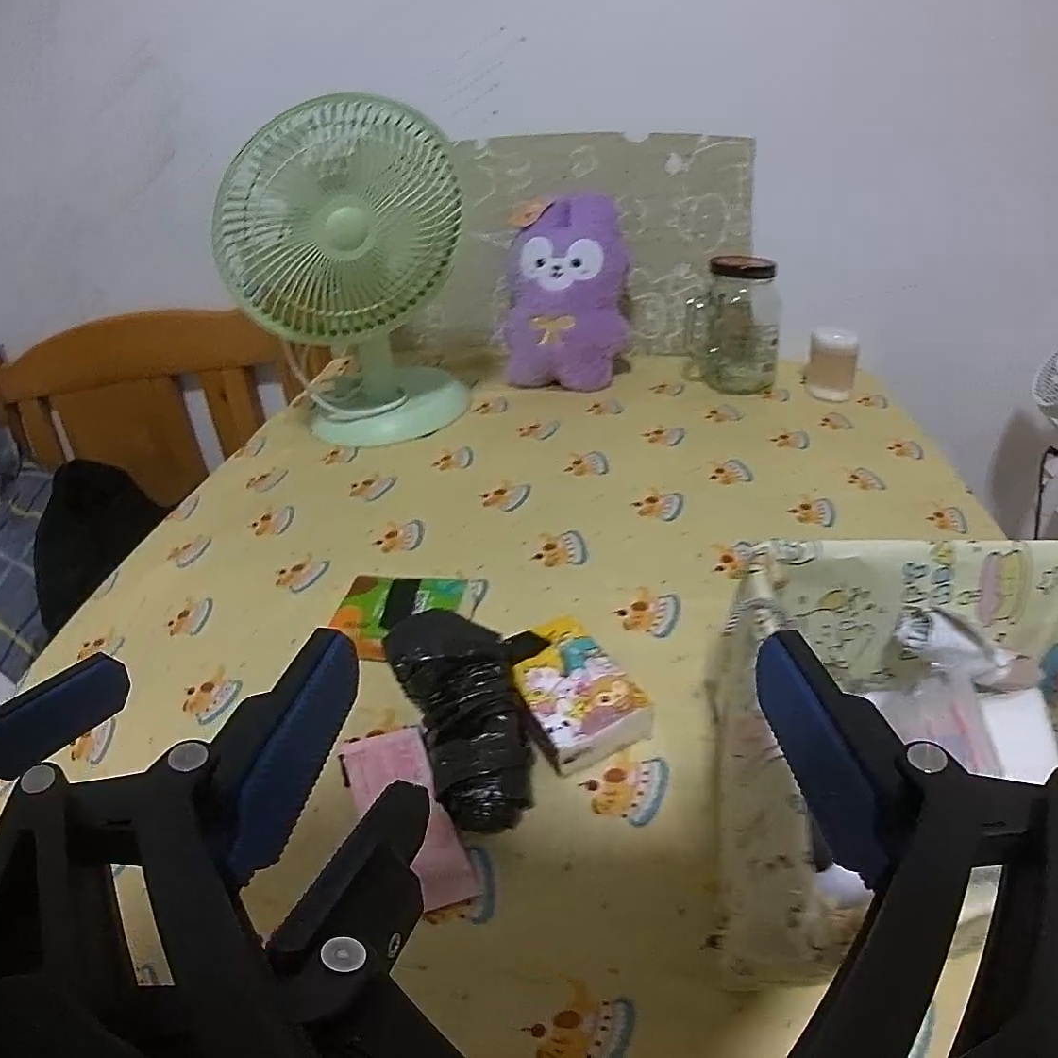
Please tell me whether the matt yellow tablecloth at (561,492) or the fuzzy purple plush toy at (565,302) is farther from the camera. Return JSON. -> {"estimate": "fuzzy purple plush toy"}
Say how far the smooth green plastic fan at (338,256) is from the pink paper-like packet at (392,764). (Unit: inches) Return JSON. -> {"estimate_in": 14.4}
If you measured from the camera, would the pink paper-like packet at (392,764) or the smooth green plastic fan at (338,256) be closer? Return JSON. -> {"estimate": "pink paper-like packet"}
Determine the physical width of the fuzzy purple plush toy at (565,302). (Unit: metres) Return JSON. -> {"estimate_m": 0.127}
